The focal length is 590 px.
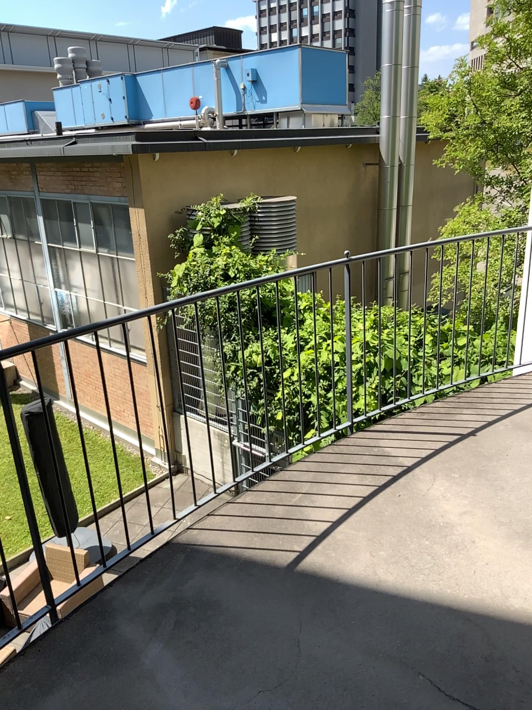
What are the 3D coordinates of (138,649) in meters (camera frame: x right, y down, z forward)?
(-0.43, 1.02, 1.99)

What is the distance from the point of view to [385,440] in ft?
10.8

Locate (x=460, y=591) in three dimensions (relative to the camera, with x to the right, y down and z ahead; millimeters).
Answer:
(725, 904, 2193)

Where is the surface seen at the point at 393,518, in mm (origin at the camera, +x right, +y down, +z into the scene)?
(572, 761, 2625)

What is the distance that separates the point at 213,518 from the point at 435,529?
98 centimetres

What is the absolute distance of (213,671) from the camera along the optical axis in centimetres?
190

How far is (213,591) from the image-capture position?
88.3 inches

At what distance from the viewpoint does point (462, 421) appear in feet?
11.5

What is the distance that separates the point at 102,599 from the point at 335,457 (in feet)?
4.61

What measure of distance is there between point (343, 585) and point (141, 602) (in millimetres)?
762

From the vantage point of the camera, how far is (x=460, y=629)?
79.6 inches

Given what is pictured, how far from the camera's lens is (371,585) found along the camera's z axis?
224cm

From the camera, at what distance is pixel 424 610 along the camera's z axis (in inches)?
83.0

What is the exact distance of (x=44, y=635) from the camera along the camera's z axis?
206 cm

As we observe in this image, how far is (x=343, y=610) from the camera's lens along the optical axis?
212 centimetres
